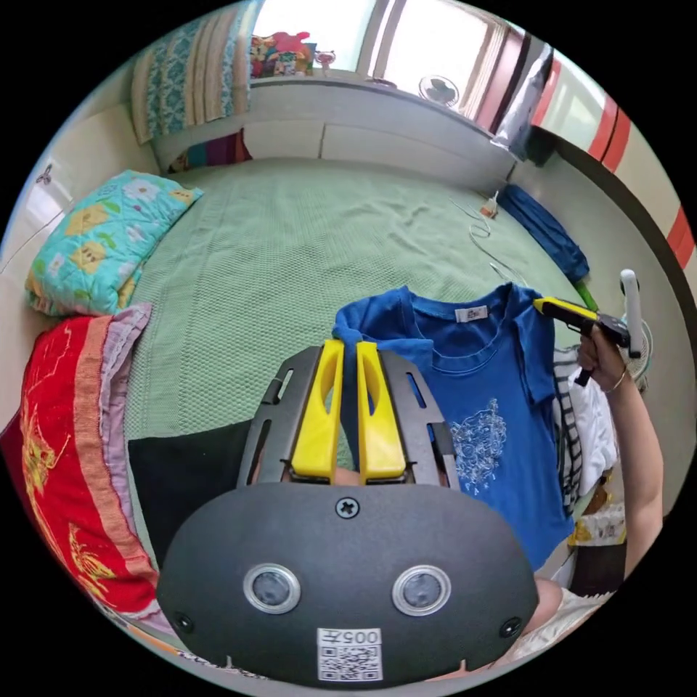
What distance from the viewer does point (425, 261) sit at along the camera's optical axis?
461 mm

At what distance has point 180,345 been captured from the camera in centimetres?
33.8

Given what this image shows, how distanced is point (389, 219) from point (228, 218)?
55.1 centimetres

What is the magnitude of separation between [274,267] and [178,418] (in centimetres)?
38.2

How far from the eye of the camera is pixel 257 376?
0.33m

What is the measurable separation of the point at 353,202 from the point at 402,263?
34.8cm

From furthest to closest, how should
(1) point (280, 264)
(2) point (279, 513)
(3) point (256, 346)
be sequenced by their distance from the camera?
(1) point (280, 264), (3) point (256, 346), (2) point (279, 513)

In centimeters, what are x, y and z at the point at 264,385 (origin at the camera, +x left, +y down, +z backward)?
(14.5, 5.2, -32.0)

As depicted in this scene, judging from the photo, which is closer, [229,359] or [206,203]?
[229,359]

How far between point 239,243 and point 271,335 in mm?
340

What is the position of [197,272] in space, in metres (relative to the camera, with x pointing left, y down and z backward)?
(0.409, -0.216, -0.422)

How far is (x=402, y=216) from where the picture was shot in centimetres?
56.3

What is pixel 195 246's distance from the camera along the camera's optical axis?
46.8 cm

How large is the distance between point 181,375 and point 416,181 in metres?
1.22

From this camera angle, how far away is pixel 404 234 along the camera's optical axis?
0.51 m

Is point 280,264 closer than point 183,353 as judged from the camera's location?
No

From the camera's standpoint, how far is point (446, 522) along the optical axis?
4.3cm

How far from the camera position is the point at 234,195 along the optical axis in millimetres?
625

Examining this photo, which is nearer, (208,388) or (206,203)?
(208,388)

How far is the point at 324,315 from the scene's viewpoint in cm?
38.3

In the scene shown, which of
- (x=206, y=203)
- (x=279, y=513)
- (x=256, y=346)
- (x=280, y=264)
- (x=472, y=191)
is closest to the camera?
(x=279, y=513)

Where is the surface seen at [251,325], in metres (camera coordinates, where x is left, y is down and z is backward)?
(0.195, -0.056, -0.369)

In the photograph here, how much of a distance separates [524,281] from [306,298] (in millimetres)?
680
